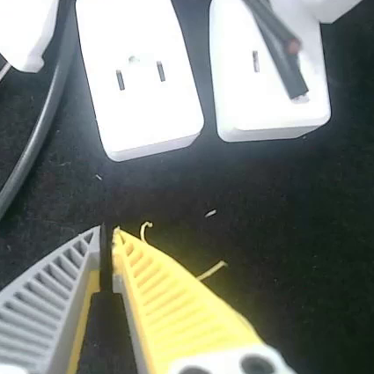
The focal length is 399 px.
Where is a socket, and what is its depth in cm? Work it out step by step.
Position in the image: (136, 81)
Opposite edges: (87, 76), (187, 53)
Apparent span = sqrt((187 - 87)^2 + (76 - 53)^2) = 103 px
Actual span: about 3.1 cm
Distance = focal length * actual span / apparent span = 399 * 3.1 / 103 = 12.0 cm
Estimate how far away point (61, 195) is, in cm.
13.2
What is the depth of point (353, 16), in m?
0.141
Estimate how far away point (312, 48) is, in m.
0.121
